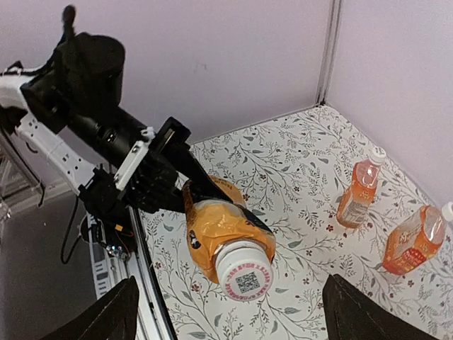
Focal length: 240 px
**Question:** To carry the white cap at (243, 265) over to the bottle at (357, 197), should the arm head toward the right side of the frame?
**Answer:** yes

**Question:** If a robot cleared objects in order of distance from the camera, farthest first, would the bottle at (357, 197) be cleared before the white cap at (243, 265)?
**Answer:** yes

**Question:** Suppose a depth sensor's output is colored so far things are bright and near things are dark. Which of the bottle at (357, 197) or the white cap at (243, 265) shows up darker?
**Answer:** the white cap

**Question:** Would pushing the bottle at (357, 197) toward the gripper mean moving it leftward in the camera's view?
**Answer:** yes

